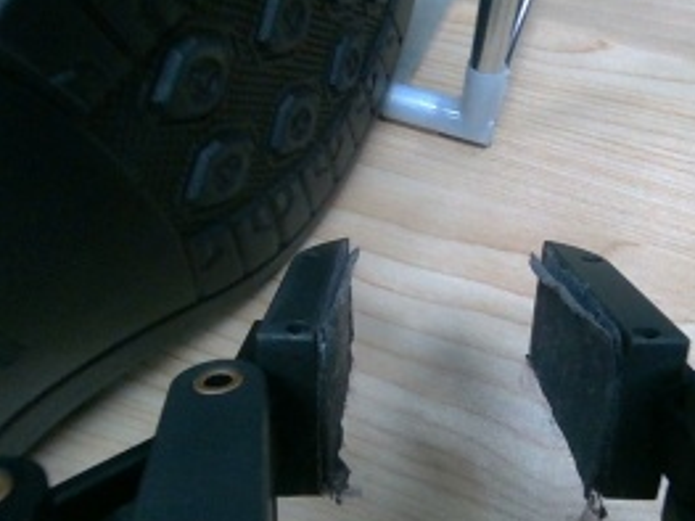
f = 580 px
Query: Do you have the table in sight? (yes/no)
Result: Yes
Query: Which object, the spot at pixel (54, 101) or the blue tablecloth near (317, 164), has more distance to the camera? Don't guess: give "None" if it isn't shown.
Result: None
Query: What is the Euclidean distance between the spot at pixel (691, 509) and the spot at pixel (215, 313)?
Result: Approximately 10.4 centimeters
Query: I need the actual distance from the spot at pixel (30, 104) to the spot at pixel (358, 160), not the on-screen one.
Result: Approximately 11.6 centimeters
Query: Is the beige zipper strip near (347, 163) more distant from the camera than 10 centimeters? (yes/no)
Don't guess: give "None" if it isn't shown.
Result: None
